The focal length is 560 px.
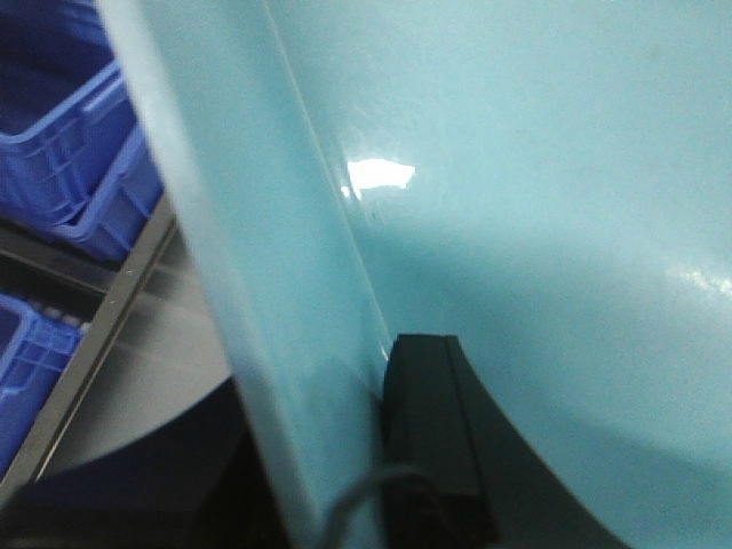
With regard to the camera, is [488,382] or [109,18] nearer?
[109,18]

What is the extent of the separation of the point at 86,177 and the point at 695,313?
0.736 m

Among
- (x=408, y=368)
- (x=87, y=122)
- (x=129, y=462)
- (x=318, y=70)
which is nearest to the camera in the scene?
(x=129, y=462)

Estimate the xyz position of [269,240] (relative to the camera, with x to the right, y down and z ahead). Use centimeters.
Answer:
(-1.4, -0.1, 9.4)

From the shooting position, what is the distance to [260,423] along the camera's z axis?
7.7 centimetres

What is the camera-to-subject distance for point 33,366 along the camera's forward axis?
2.449 ft

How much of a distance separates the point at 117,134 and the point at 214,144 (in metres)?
0.737

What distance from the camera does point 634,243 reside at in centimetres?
15.4

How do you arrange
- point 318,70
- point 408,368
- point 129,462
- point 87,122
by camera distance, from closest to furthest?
point 129,462 → point 408,368 → point 318,70 → point 87,122

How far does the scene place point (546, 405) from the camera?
164 millimetres

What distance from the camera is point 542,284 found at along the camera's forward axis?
16.3cm

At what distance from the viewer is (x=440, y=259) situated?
0.167 m

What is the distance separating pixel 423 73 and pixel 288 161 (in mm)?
51

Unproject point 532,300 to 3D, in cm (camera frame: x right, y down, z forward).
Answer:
(5.2, 1.5, 16.4)

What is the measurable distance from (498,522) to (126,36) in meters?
0.072

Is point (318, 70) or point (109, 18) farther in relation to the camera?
point (318, 70)

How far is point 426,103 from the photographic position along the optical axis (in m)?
0.153

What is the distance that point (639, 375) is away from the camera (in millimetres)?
156

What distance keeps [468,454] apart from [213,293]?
40 millimetres

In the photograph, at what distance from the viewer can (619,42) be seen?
144 millimetres

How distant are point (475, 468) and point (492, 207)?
10.3 centimetres

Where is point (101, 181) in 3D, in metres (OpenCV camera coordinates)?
(-0.340, -0.091, 0.764)

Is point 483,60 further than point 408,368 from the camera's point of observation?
Yes
